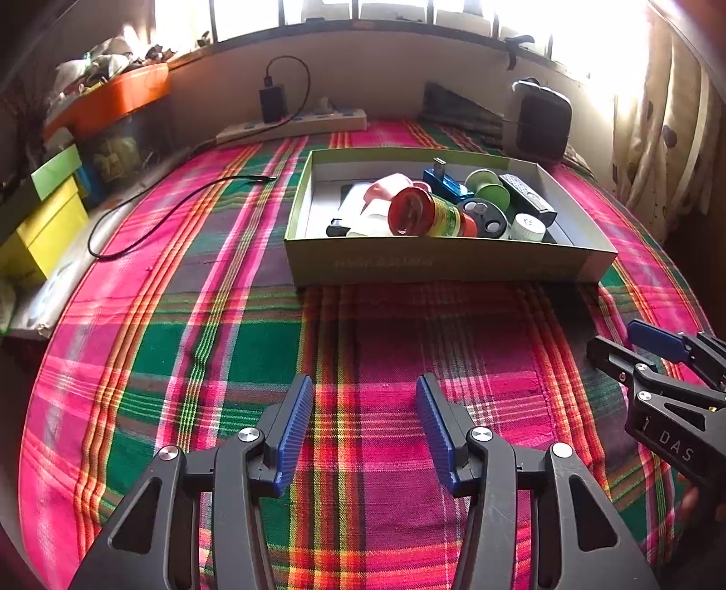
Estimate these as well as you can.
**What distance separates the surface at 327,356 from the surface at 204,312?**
Looks like 0.087 meters.

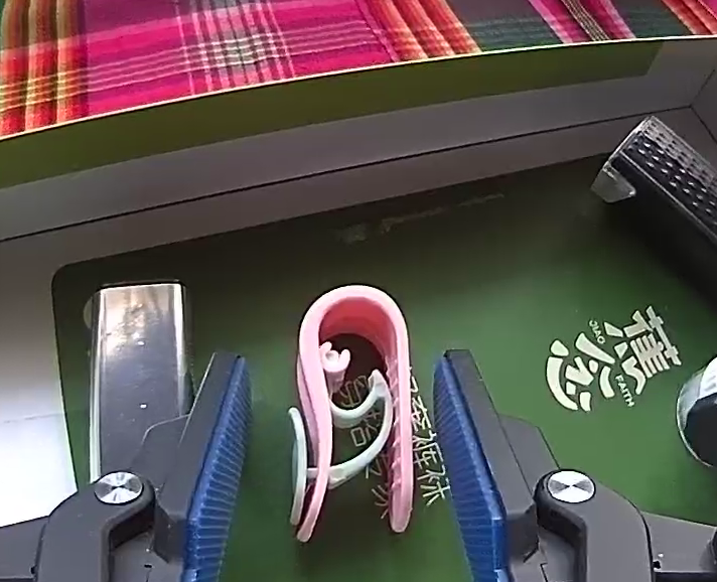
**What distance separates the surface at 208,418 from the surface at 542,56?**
Looks like 0.117 meters.

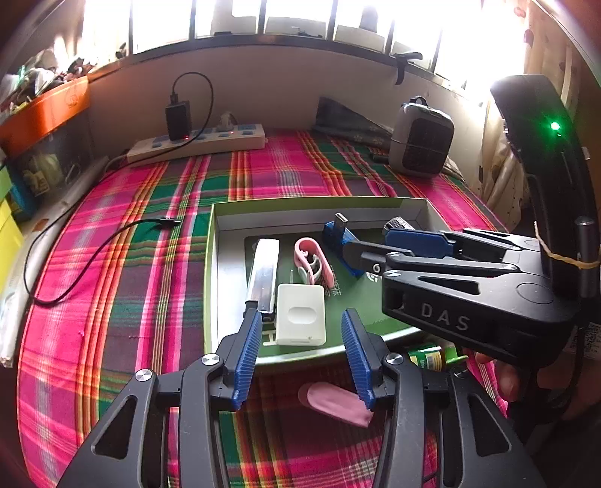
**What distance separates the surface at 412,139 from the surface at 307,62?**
Looks like 0.262 meters.

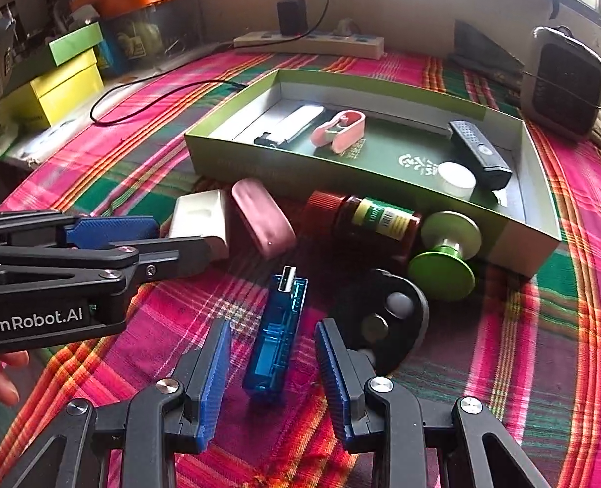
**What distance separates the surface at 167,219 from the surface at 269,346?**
Looks like 0.121 meters.

